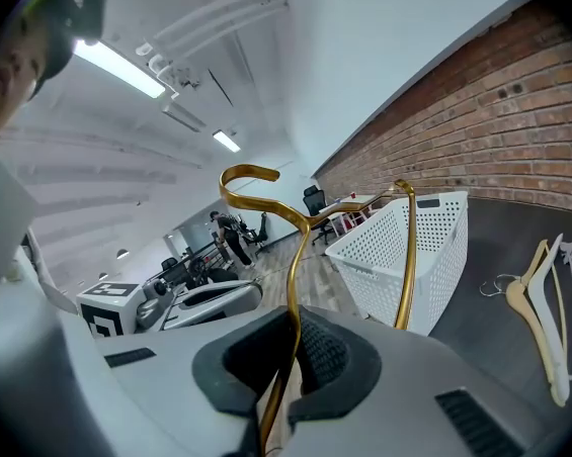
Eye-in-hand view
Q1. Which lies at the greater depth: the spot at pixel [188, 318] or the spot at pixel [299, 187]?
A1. spot at pixel [299, 187]

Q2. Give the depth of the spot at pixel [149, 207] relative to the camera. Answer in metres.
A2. 4.06

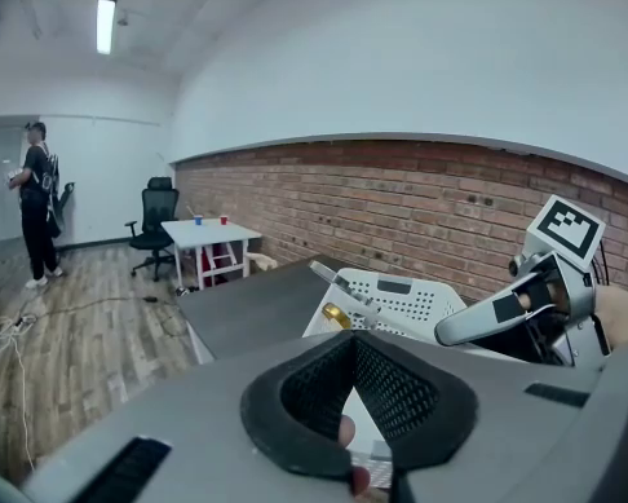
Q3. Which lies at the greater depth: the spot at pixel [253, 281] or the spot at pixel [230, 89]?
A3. spot at pixel [230, 89]

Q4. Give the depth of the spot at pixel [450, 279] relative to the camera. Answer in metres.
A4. 0.76

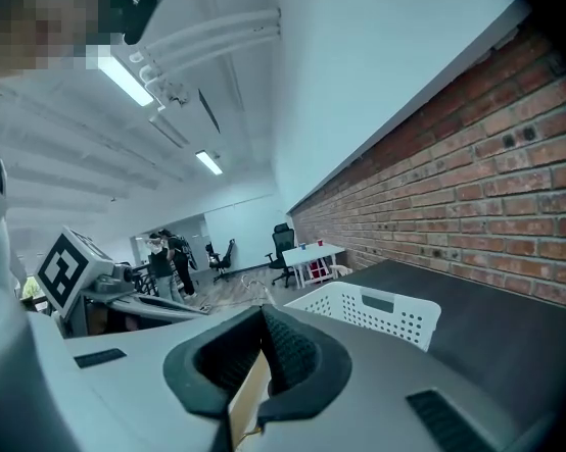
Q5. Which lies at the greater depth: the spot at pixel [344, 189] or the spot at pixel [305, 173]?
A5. spot at pixel [305, 173]

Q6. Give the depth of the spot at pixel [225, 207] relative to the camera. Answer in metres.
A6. 4.27

